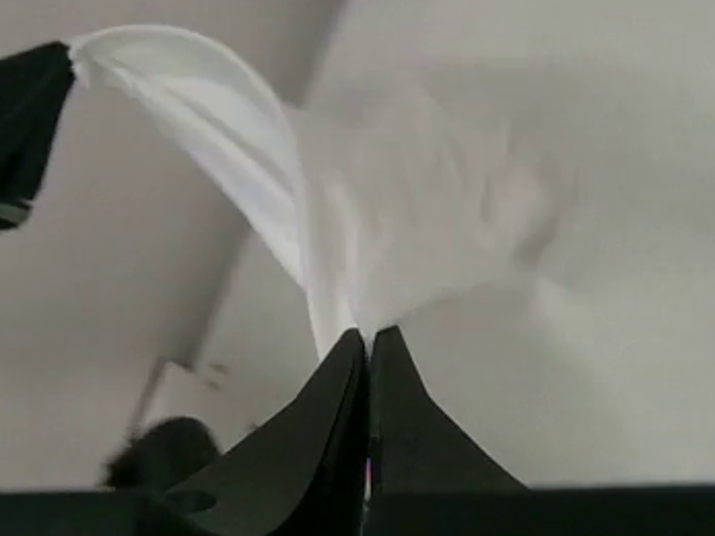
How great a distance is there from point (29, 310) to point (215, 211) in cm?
21.7

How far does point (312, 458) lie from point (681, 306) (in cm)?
37.9

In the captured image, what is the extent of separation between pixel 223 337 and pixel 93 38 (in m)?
0.41

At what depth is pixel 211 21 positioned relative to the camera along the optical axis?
86.4 cm

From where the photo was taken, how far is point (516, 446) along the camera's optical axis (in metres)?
0.48

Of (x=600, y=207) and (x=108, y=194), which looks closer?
(x=600, y=207)

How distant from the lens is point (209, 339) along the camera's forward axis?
2.554 ft

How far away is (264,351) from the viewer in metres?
0.70

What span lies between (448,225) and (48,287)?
454mm

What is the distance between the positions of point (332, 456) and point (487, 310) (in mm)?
444

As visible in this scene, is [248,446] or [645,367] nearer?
[248,446]

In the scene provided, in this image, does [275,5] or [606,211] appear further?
[275,5]

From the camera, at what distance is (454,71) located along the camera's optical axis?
625mm

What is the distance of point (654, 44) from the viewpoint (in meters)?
0.49

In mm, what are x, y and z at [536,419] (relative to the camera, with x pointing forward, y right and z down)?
(471, 105, 88)

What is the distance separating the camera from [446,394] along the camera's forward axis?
20.85 inches

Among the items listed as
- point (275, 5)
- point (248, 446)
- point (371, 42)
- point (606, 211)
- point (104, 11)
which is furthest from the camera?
point (275, 5)

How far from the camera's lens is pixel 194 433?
54.9cm

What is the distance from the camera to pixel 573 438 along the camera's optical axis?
1.474 feet

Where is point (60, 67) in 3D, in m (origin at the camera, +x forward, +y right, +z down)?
(0.388, -0.141, -0.096)

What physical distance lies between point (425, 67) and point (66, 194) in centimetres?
38.2

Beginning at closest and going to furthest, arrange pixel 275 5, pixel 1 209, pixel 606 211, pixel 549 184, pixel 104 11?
pixel 1 209
pixel 606 211
pixel 549 184
pixel 104 11
pixel 275 5

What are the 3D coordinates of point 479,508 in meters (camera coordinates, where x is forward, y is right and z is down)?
(0.033, 0.005, 0.010)
